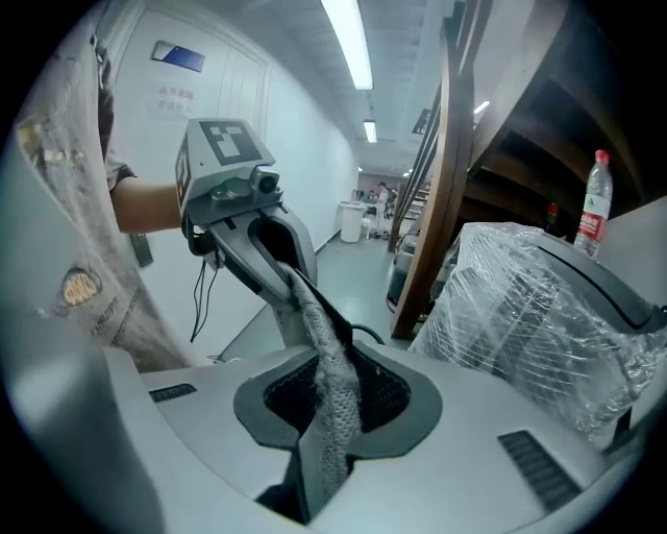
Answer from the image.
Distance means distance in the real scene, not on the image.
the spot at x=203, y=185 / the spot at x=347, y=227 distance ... 331 centimeters
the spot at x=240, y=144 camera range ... 11 centimeters
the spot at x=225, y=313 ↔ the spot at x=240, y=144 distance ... 126 centimeters
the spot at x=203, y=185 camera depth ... 9 centimeters
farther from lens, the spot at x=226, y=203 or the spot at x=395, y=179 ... The spot at x=395, y=179
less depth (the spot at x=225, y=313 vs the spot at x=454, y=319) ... The spot at x=454, y=319
